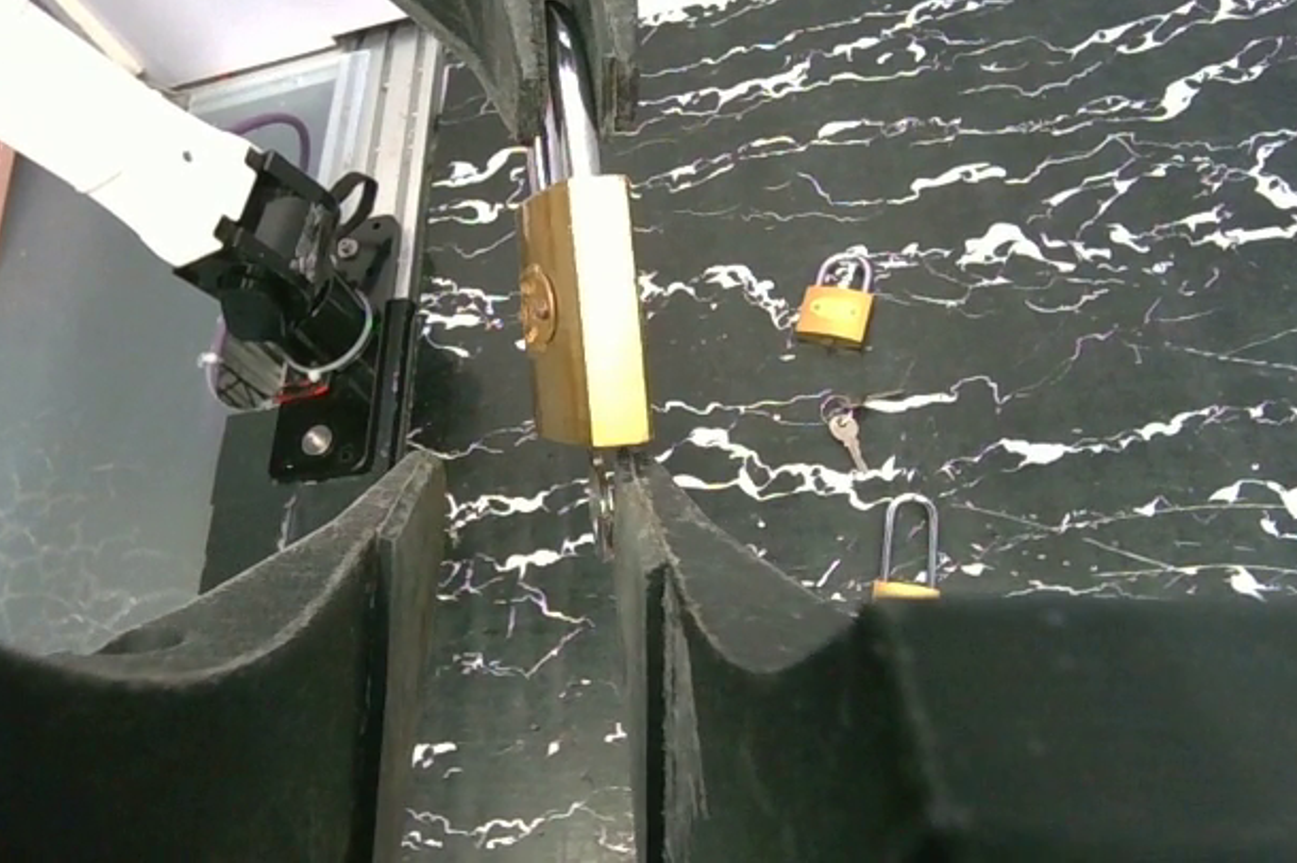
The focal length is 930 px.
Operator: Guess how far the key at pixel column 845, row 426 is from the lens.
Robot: 48.6 centimeters.
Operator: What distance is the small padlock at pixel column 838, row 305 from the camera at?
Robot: 51.0 centimeters.
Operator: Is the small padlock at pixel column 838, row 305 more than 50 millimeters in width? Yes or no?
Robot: No.
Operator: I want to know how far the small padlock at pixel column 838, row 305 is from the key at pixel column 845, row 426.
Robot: 7.0 centimeters.
